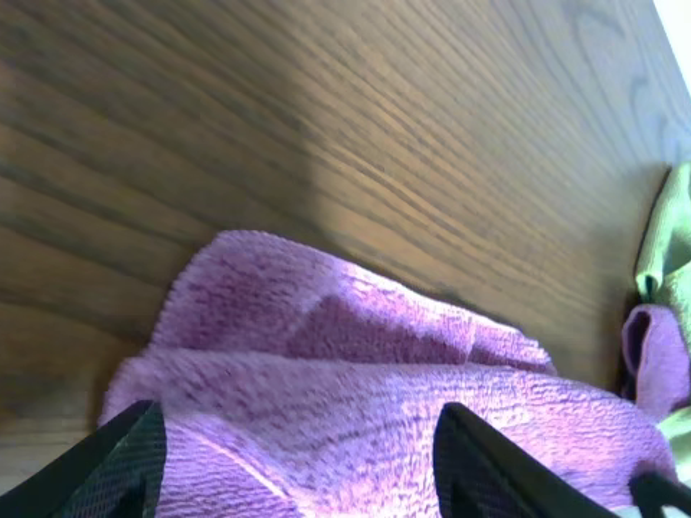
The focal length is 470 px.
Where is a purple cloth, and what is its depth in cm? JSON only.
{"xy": [658, 364], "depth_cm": 38.0}
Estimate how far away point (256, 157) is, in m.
0.14
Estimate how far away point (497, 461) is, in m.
0.07
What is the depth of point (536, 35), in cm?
25.0
